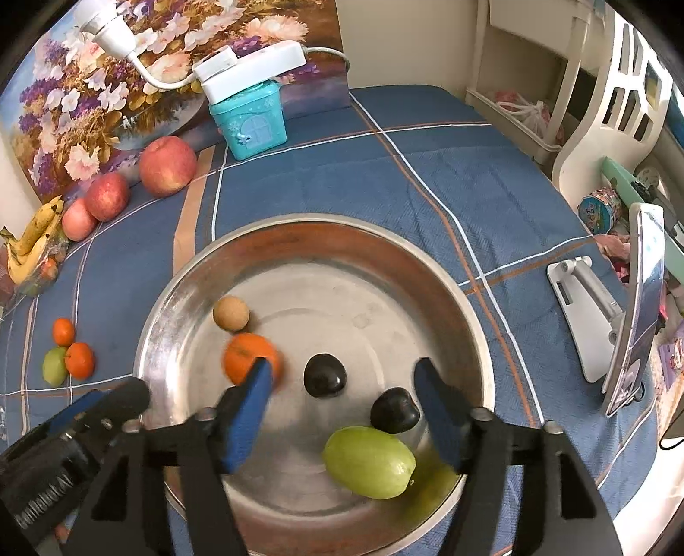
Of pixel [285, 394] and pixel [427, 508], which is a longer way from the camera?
pixel [285, 394]
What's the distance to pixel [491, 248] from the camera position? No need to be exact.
around 19 centimetres
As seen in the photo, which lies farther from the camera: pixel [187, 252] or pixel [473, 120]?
pixel [473, 120]
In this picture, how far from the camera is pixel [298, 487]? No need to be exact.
around 13 centimetres
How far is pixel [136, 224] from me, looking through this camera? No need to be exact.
around 25 centimetres
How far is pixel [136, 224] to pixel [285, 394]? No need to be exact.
around 28 centimetres
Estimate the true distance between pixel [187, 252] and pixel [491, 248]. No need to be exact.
around 26 centimetres
